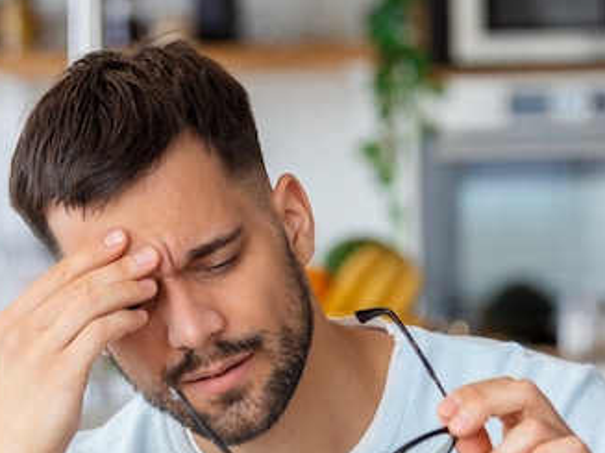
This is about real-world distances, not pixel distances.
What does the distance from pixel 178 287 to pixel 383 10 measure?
3261mm

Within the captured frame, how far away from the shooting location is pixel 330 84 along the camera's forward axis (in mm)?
5082

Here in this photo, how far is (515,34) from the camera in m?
4.64

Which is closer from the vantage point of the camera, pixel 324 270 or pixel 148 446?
pixel 148 446

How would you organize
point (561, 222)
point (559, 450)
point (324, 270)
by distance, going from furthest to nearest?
1. point (561, 222)
2. point (324, 270)
3. point (559, 450)

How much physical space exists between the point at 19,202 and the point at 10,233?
3.45 meters

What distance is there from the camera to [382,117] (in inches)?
182

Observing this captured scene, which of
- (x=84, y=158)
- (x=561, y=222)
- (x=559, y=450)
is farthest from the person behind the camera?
(x=561, y=222)

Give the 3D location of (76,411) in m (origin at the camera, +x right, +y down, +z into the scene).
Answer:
(-0.19, 0.16, 1.44)

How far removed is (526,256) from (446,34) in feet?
2.12

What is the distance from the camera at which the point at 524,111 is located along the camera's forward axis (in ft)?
15.2

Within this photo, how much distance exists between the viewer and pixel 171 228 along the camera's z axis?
4.76 feet

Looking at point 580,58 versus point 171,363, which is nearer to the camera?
point 171,363

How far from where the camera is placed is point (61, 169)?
1479 millimetres

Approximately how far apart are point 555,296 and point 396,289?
188 centimetres

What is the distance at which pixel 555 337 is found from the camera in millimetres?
4573

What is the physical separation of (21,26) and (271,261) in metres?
3.51

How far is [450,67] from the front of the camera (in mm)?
4662

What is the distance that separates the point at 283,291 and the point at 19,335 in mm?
236

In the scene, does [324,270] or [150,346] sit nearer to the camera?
[150,346]

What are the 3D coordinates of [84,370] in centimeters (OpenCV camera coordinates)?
(-18, 12, 142)

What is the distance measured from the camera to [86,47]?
2506 mm

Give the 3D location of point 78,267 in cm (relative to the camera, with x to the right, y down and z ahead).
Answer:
(-19, 3, 142)
